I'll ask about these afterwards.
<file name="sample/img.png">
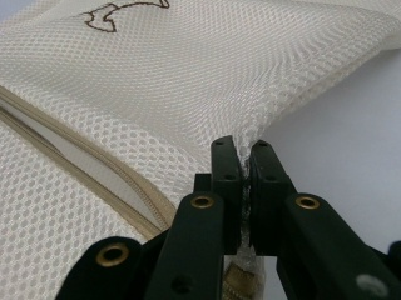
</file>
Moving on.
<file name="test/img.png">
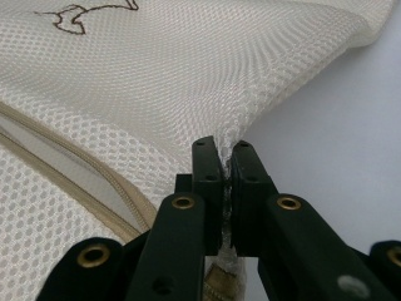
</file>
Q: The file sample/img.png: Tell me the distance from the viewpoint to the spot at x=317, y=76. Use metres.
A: 0.132 m.
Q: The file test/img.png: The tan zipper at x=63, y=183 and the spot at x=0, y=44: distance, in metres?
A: 0.148 m.
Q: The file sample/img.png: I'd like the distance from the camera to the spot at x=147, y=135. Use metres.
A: 0.131 m.
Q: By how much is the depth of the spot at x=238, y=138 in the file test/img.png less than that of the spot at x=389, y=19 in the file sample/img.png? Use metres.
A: 0.064 m.
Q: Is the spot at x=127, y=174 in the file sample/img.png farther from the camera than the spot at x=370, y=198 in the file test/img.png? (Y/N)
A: N.
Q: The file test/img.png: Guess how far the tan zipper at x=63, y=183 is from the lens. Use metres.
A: 0.138 m.
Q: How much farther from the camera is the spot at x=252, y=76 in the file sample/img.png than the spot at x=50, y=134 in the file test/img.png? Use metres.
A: 0.039 m.
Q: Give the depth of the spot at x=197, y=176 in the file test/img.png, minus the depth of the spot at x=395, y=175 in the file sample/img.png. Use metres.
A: -0.071 m.
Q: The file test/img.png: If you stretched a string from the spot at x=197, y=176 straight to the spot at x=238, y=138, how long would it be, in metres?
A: 0.037 m.
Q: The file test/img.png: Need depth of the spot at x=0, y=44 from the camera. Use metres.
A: 0.208 m.
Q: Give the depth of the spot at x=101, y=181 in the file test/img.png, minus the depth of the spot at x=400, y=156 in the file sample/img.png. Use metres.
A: -0.022 m.
